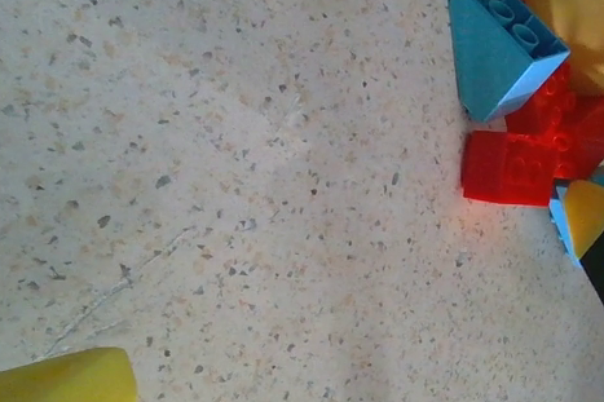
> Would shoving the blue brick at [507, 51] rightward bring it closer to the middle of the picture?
no
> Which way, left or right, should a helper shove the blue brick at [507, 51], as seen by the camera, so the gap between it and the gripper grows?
right
